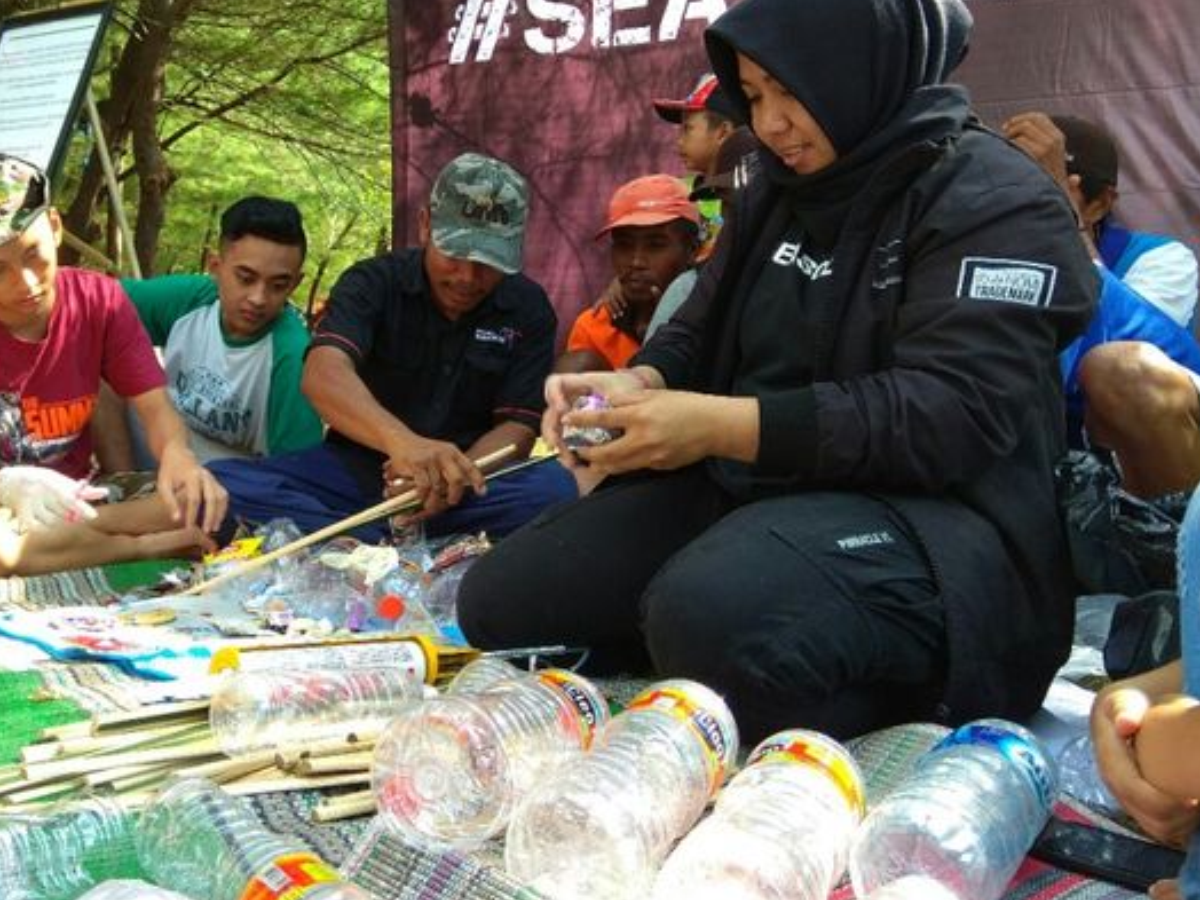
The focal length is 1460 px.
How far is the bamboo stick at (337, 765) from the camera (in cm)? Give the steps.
Edge pixels: (291, 767), (373, 761)
Real span ≈ 12.2 cm
Span in the image = √((373 − 291)² + (767 − 761)²) = 82 px
Distance = focal length × real span / span in the image = 1460 × 12.2 / 82 = 217.2 cm
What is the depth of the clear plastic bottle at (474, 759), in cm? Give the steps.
Edge pixels: (562, 669), (400, 837)
Real span ≈ 32.6 cm
Span in the image = √((562 − 400)² + (837 − 669)²) = 233 px
Distance = focal length × real span / span in the image = 1460 × 32.6 / 233 = 204.3 cm
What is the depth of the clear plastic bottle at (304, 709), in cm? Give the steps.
Edge pixels: (208, 717), (427, 686)
Real span ≈ 37.0 cm
Span in the image = √((427 − 208)² + (717 − 686)²) = 221 px
Distance = focal length × real span / span in the image = 1460 × 37.0 / 221 = 244.4 cm
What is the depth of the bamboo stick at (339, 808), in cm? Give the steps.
Edge pixels: (311, 814), (375, 801)
Real span ≈ 9.4 cm
Span in the image = √((375 − 311)² + (814 − 801)²) = 65 px
Distance = focal length × real span / span in the image = 1460 × 9.4 / 65 = 211.1 cm
